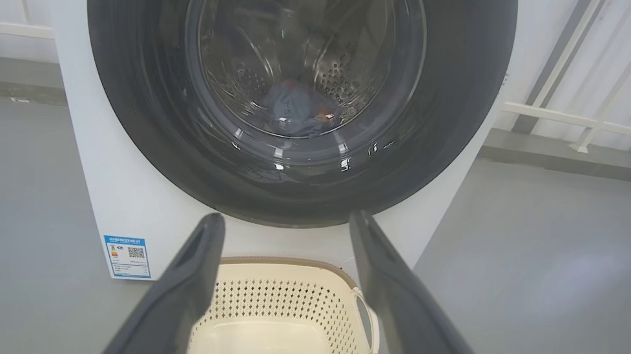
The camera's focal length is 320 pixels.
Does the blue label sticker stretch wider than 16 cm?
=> Nope.
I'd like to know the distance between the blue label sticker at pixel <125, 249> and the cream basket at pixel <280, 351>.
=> 31.1 cm.
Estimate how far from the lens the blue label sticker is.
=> 52.2 cm.
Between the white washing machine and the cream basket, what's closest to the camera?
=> The white washing machine.
